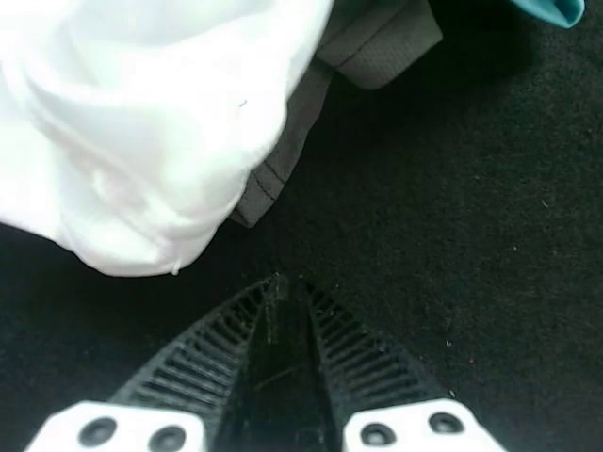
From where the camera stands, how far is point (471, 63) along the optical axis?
0.148 meters

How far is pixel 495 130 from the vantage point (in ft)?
0.473

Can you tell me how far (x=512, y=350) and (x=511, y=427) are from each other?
0.92 inches

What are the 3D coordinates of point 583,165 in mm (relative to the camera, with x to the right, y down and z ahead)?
(93, -18, 139)

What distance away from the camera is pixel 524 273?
0.451ft

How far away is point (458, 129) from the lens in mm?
146

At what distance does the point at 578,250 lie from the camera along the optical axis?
0.136 m

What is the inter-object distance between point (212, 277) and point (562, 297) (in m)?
0.114

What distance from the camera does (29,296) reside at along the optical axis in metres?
0.161

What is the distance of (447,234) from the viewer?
142mm

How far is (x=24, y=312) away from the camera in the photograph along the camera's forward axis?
160mm

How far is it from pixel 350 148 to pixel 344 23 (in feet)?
0.143

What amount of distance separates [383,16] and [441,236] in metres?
0.078

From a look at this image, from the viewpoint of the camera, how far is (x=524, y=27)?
147mm

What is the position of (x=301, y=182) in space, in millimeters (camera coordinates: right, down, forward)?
(2, -13, 151)

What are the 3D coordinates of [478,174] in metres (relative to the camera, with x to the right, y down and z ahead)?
(0.060, -0.015, 0.143)

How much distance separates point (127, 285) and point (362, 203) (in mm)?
89
